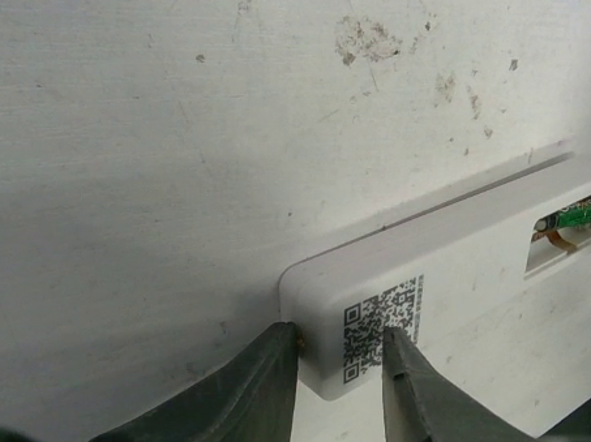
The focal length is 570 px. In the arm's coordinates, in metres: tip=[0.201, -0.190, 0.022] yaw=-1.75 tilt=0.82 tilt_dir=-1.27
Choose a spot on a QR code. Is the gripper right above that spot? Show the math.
QR code: pixel (390, 309)
Where the gripper would land: (339, 334)
Offset right in the picture ~ 0.014 m
Offset up in the picture ~ 0.005 m
Picture right, in the arm's axes = (cos(yaw), sin(yaw)) = (cos(-1.75), sin(-1.75)) = (-0.178, -0.984)
Picture up, in the arm's axes = (-sin(yaw), cos(yaw)) = (0.984, -0.178)
Move = offset right * picture right + offset up * picture up = 0.014 * (-0.178, -0.984) + 0.005 * (0.984, -0.178) = (0.002, -0.015) m
Goal = tip + move = (0.201, -0.190) + (0.002, -0.015) = (0.203, -0.205) m
Distance to move = sqrt(0.002**2 + (-0.015)**2) = 0.015 m
Lined up (within 0.02 m)? 0.015 < 0.02, so yes
